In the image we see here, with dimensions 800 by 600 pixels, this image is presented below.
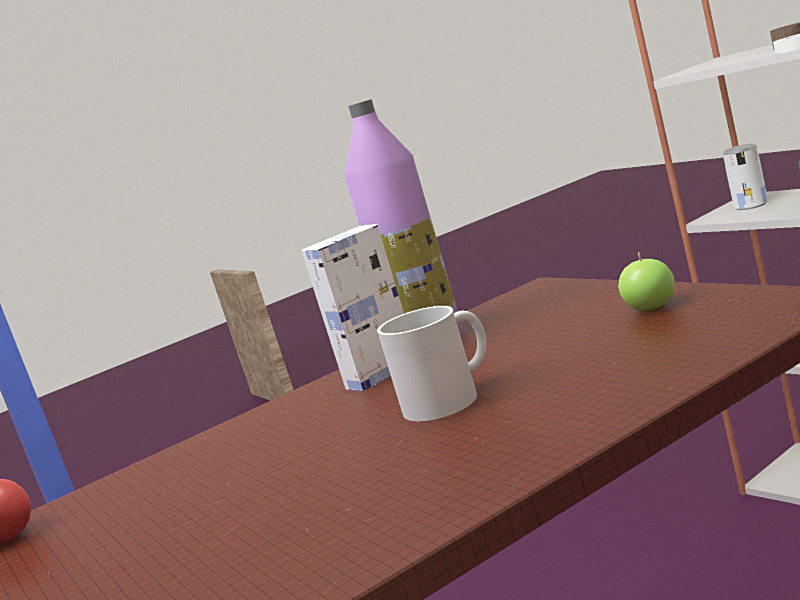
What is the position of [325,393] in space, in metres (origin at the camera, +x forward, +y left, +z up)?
(1.116, 0.088, -0.111)

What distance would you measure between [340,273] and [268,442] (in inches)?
8.03

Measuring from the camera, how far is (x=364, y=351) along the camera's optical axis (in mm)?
1082

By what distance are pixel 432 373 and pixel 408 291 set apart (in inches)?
9.67

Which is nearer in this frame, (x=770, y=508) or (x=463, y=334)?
(x=463, y=334)

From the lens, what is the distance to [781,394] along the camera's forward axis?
2.471 meters

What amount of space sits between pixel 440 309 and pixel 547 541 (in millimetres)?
1274

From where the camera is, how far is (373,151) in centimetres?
111.9

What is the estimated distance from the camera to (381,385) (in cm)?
108.4

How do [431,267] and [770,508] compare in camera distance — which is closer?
[431,267]

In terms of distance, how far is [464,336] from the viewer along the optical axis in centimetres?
117.9

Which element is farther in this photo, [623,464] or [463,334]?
[463,334]

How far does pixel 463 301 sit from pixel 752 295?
3.416 m

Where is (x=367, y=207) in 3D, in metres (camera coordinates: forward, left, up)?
(1.132, 0.039, 0.111)

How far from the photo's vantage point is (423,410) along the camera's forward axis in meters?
0.928

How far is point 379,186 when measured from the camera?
3.669 feet

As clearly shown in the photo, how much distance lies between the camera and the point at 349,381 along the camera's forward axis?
43.08 inches

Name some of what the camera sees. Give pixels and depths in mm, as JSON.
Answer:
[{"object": "mug", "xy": [431, 361], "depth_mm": 914}]
